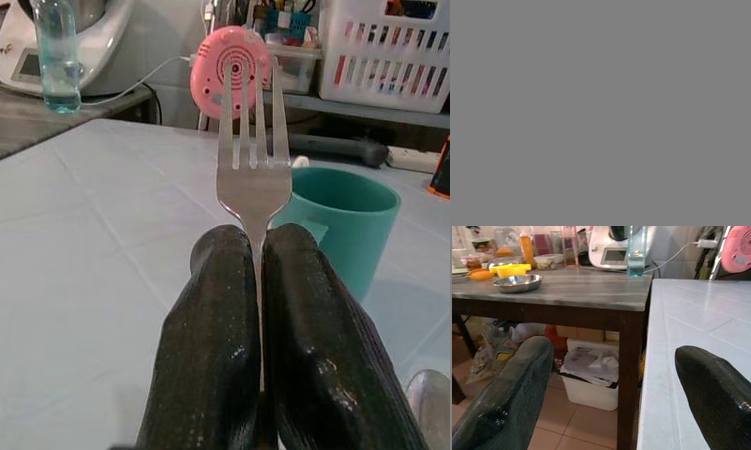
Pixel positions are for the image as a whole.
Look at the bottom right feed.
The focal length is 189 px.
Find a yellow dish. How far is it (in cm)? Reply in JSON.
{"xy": [510, 269], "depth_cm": 67.2}
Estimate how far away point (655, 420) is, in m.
0.165
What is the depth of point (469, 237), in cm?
121.3
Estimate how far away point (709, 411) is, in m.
0.073
